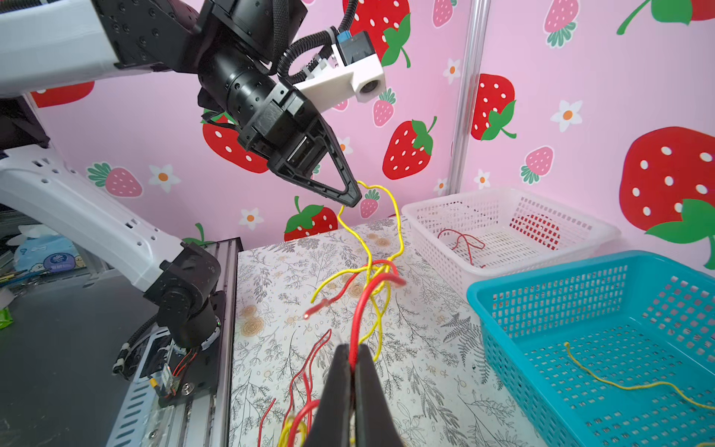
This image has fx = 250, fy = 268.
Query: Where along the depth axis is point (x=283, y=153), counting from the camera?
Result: Approx. 23.0 cm.
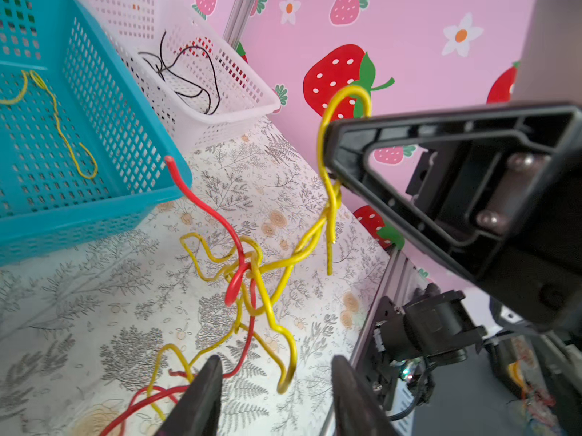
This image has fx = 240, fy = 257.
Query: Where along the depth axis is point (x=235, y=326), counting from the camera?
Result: Approx. 26.7 cm.
